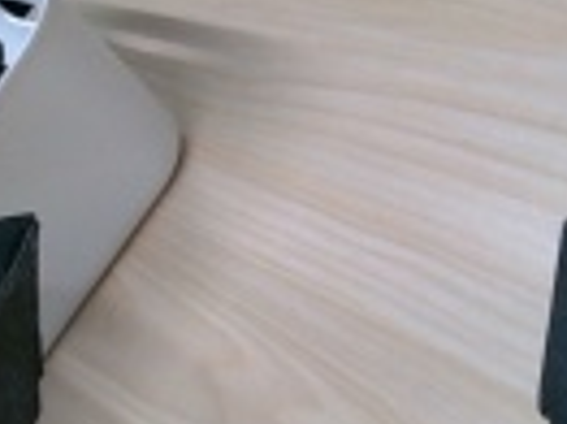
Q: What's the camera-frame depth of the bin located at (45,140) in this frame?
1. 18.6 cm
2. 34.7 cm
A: 2
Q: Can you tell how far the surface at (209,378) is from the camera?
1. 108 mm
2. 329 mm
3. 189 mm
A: 2
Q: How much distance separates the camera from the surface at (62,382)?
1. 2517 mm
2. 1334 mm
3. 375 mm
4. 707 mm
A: 3
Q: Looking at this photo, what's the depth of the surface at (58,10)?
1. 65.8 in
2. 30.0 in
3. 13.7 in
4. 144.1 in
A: 3
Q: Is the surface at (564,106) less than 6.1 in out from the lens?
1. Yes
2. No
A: 2
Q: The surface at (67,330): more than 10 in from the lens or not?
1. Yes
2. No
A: 1
